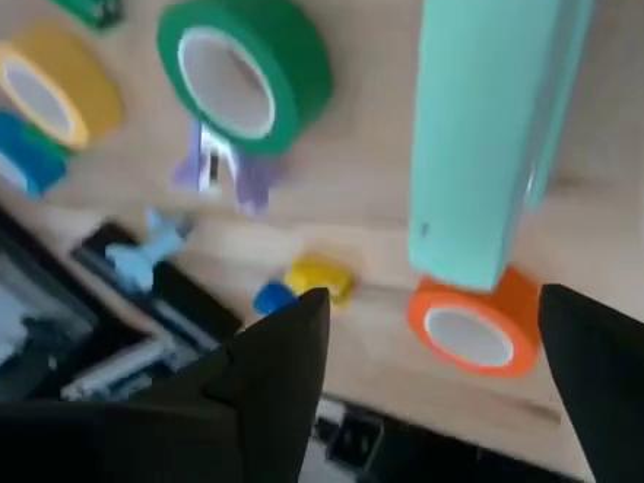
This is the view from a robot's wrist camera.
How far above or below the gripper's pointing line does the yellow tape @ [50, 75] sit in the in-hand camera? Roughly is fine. Up: 4 centimeters.
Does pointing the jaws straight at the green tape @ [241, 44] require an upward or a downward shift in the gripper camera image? Up.
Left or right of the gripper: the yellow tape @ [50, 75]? Left.
